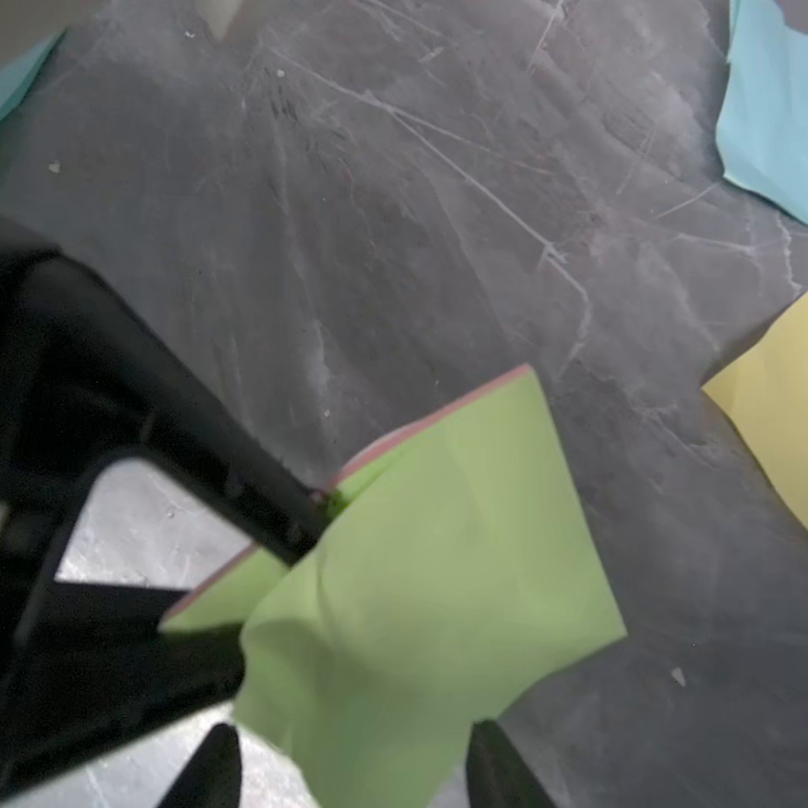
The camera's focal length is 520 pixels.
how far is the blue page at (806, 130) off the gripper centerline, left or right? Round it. right: 18 centimeters
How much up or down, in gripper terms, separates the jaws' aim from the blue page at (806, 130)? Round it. up: 10 centimeters
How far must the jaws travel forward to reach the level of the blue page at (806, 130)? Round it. 17 centimeters
